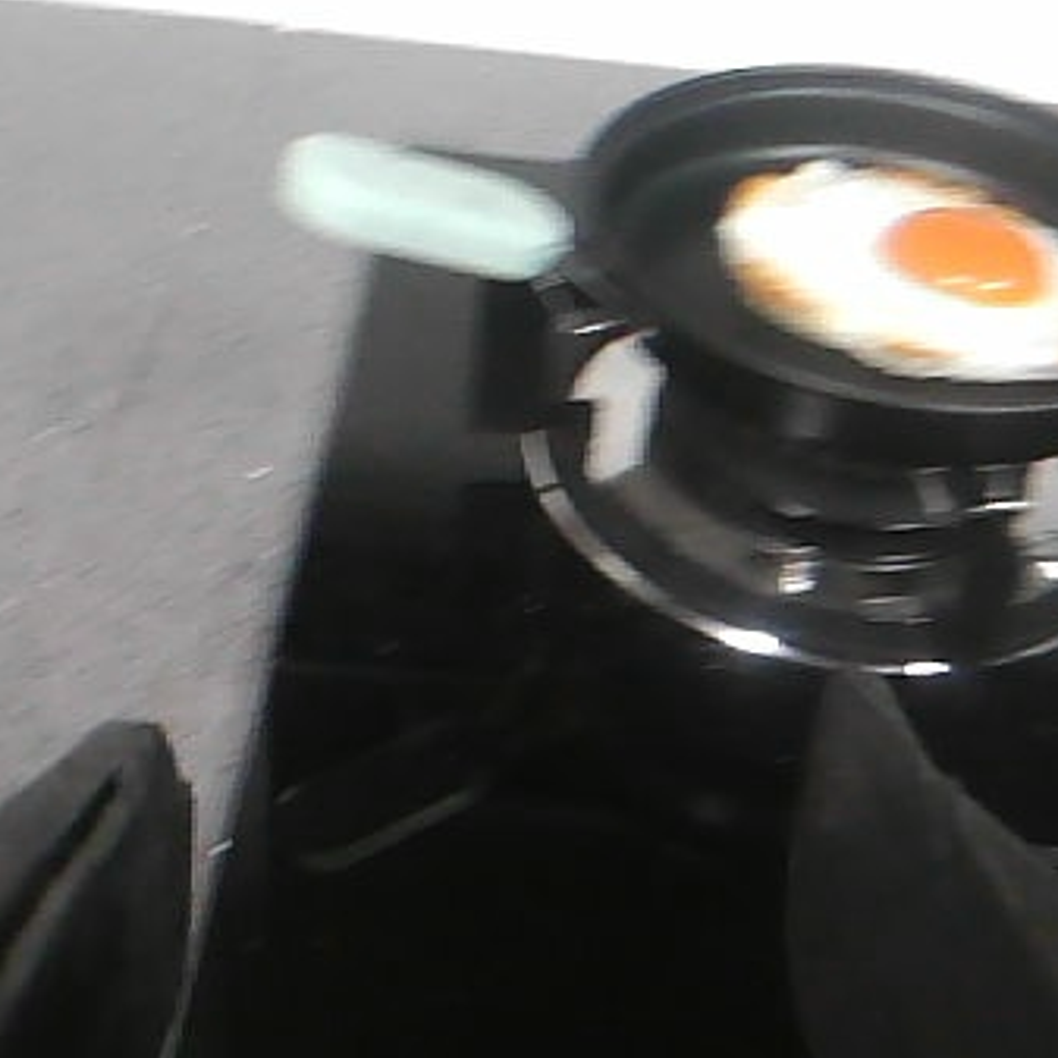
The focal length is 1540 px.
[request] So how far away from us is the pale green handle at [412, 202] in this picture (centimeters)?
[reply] 32.3 cm.
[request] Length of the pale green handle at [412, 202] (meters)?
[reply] 0.065 m.
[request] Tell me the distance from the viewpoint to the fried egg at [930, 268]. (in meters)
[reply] 0.396 m.
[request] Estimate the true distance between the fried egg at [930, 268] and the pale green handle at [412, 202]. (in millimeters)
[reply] 147 mm.
